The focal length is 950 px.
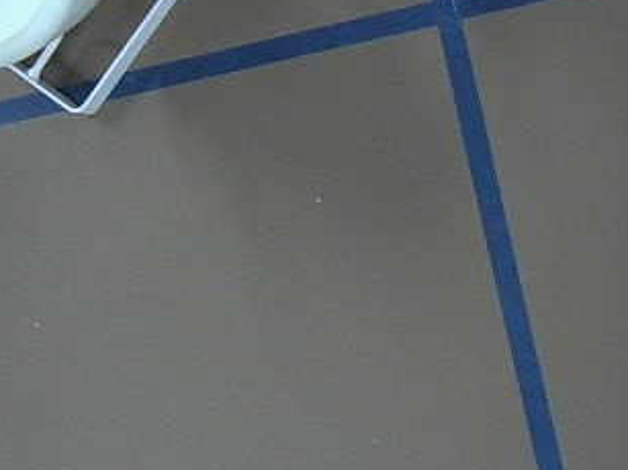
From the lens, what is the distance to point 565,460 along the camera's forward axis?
38.2 centimetres

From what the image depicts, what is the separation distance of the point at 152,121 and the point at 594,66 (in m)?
0.180

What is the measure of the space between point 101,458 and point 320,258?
0.122m

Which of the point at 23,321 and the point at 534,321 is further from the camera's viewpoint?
the point at 23,321

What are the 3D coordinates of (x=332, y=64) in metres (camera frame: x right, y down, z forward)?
(0.007, -0.069, 0.381)

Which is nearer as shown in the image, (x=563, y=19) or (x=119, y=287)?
(x=563, y=19)

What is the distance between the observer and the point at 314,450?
394 millimetres

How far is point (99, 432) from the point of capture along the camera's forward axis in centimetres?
40.4

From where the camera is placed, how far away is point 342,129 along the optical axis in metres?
0.383

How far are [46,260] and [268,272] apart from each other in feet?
0.303

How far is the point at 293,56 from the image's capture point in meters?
0.383

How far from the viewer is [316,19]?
38.1cm

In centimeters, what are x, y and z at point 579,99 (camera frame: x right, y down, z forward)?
(10.6, -5.4, 37.1)

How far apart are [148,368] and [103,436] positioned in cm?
3.4

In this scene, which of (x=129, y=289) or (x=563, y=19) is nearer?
(x=563, y=19)

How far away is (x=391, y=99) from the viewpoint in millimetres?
380

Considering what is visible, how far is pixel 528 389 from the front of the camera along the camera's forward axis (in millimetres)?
382

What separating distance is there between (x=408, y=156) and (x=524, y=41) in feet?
0.215

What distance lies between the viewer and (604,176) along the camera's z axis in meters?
0.372

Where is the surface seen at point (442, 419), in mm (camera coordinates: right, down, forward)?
(52, 74, 387)

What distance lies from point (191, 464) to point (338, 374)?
0.232 ft
